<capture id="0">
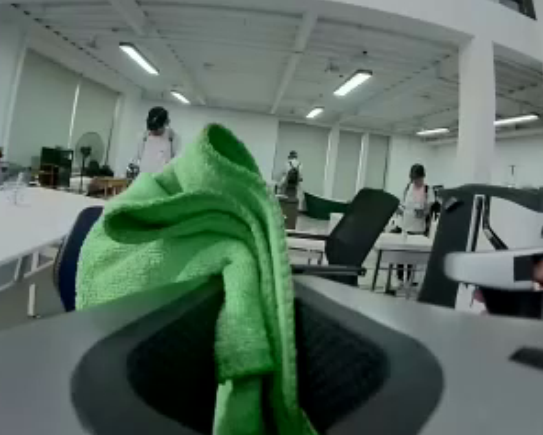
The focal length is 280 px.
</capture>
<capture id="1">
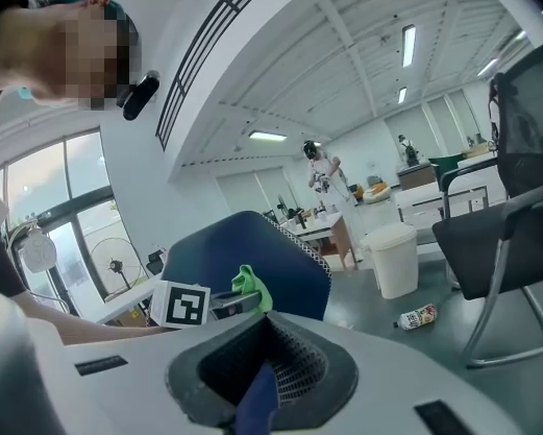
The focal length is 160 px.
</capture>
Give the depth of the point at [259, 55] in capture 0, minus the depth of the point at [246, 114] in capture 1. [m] 1.0 metres
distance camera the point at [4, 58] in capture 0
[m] About 2.3 metres
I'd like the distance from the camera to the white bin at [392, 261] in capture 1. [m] About 0.7 metres
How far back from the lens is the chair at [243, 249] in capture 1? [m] About 0.4 metres
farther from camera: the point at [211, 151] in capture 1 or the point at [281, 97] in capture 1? The point at [211, 151] in capture 1
